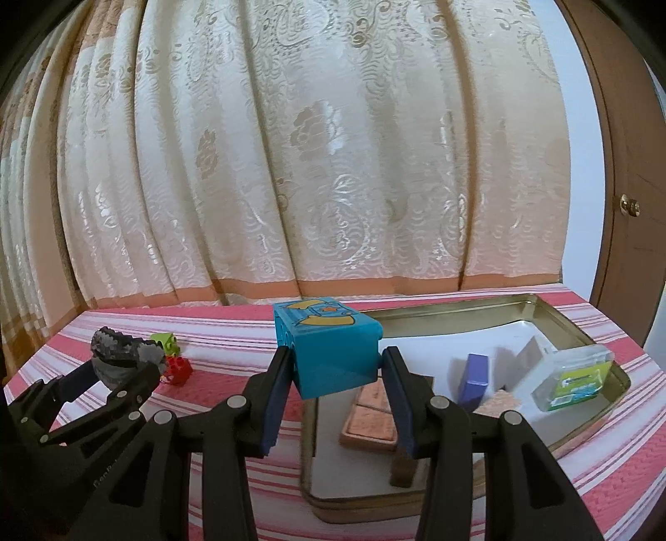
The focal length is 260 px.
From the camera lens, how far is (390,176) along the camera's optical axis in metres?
0.347

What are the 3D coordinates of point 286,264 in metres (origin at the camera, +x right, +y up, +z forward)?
(-0.078, 0.035, 0.397)

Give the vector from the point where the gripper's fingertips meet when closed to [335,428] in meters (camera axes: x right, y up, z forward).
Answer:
(-0.001, -0.079, 0.058)

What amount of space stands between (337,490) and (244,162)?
0.389 meters

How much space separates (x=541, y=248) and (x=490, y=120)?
25.5 centimetres

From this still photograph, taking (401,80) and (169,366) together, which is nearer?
(169,366)

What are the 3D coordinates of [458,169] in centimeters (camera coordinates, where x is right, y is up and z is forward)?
(17.8, 17.0, 31.5)

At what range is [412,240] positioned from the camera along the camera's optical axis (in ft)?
1.255

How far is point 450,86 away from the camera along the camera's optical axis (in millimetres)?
261

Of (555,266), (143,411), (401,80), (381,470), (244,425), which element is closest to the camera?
(244,425)

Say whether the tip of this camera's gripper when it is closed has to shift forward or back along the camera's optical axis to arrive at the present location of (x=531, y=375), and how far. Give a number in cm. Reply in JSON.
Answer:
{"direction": "forward", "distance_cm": 2.1}

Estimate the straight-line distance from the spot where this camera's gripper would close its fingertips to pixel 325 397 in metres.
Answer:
0.113

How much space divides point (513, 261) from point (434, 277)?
16.1 centimetres

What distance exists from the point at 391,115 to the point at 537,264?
37.6 cm

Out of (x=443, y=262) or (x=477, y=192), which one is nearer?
(x=477, y=192)

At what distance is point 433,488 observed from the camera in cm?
4.3

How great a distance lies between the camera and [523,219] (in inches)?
13.38

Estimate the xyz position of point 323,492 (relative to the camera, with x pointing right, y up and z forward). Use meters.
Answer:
(-0.008, -0.141, 0.133)

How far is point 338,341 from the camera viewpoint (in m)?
0.104

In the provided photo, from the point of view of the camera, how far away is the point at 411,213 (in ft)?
1.199

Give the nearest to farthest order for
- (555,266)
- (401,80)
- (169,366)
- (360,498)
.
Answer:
(360,498) → (169,366) → (401,80) → (555,266)

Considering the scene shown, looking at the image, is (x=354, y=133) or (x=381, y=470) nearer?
(x=381, y=470)

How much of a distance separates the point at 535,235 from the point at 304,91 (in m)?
0.446

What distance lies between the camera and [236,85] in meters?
0.261

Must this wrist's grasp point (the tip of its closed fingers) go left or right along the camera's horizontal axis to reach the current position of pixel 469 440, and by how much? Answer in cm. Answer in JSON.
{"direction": "right", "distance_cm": 3.6}

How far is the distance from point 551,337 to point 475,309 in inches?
4.53

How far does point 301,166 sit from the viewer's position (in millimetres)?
337
